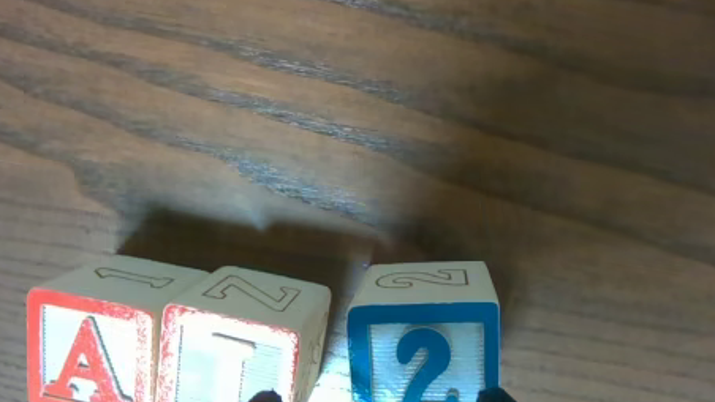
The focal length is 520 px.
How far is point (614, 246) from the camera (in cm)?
12.1
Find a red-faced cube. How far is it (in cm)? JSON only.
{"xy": [242, 344], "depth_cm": 10.4}
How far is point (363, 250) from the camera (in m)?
0.129
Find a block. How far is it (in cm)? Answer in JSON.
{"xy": [426, 314], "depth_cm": 10.0}
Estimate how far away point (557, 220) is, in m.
0.122
